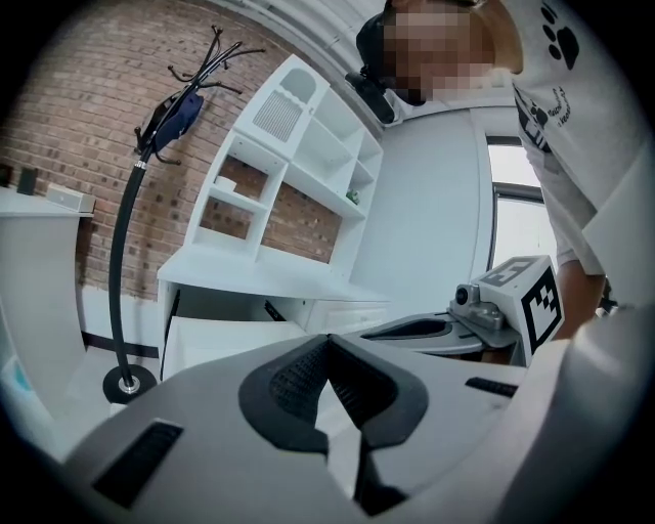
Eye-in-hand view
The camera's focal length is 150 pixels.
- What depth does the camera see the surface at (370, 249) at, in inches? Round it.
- 58 in
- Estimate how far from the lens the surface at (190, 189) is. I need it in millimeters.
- 647 mm
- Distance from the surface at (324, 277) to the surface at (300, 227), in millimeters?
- 451 mm
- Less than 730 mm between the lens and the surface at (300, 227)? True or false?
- false
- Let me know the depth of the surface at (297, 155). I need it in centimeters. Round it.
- 94 cm
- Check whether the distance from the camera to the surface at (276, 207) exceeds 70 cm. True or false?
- true
